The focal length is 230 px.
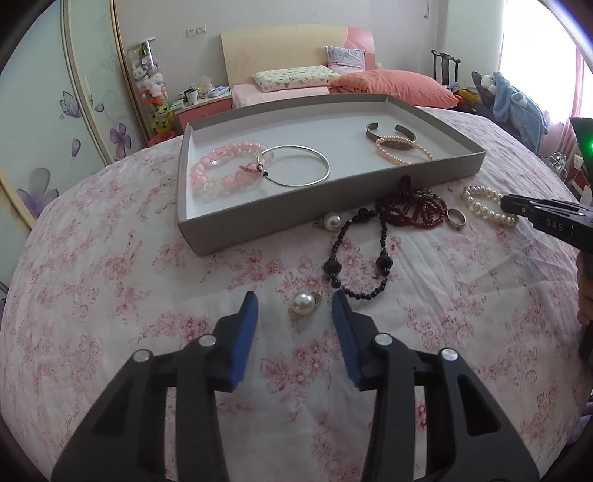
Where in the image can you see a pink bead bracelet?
(219, 172)

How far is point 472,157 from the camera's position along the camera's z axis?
0.18 m

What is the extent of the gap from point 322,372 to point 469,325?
98 mm

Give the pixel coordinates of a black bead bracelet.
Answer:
(356, 260)

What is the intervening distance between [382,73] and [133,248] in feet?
4.70

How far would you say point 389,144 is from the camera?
23.5 cm

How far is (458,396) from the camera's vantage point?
0.04 metres

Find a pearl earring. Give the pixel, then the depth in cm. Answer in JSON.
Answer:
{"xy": [304, 303], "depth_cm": 12.0}

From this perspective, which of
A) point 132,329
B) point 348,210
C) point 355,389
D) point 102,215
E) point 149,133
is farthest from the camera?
point 149,133

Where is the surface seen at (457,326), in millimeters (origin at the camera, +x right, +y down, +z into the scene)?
(101, 52, 109)

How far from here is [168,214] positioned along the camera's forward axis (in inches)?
7.27

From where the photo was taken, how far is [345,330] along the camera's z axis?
0.09 m

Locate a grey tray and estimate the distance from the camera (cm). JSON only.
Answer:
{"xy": [297, 219], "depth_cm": 15.8}

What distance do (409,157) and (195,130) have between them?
271 mm

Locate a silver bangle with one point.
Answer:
(297, 167)

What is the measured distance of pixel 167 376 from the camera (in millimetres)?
57

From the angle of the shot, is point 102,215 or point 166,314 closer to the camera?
point 166,314

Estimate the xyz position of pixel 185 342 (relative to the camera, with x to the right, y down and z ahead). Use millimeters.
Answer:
(-65, 59, 113)

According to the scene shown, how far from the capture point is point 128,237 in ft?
0.56

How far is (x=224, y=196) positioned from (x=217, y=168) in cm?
5.2

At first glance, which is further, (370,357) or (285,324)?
(285,324)

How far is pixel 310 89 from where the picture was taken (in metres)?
1.38
